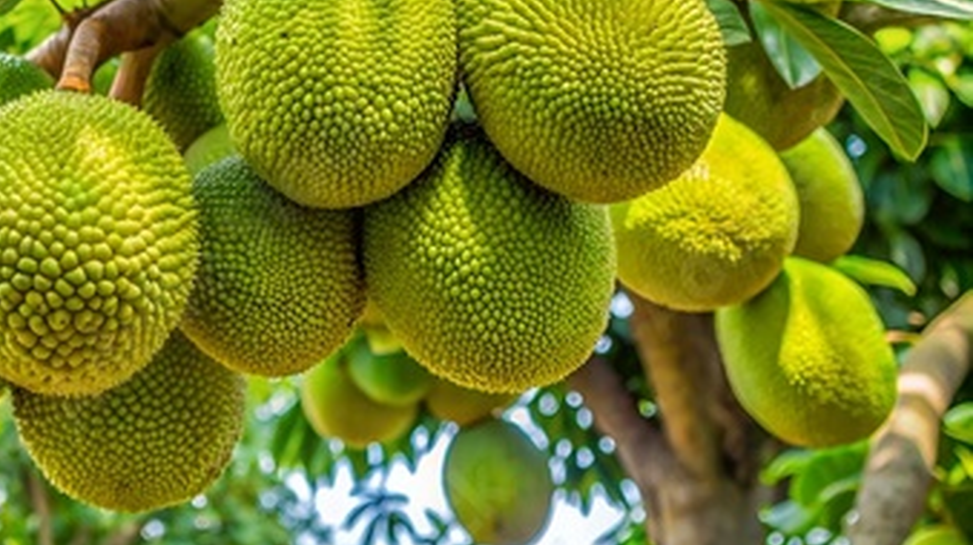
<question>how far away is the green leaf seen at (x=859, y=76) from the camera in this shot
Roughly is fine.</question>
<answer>1.9 metres</answer>
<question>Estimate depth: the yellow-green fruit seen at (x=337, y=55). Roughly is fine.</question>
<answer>1.7 metres</answer>
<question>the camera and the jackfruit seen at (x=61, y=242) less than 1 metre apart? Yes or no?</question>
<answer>no</answer>
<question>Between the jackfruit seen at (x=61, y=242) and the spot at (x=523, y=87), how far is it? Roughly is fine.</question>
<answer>0.4 metres</answer>
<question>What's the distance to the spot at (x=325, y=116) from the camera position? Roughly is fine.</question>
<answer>1.7 metres</answer>
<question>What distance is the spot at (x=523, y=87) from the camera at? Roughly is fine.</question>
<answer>1.7 metres</answer>
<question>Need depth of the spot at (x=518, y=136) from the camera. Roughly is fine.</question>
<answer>1.7 metres</answer>
